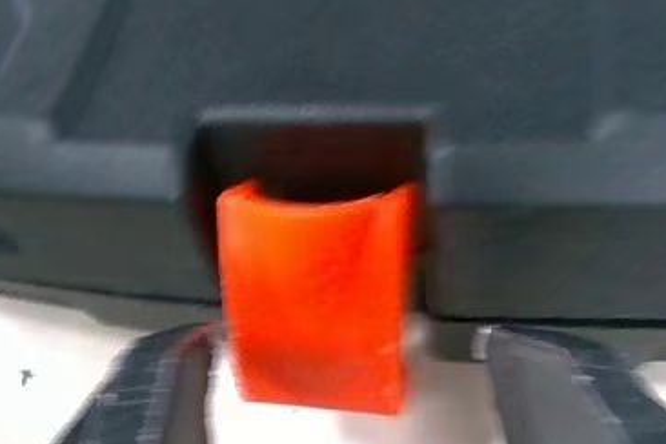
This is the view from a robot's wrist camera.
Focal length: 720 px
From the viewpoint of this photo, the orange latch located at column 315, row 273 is 3.8 inches away.
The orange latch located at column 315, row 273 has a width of 1.0 inches.
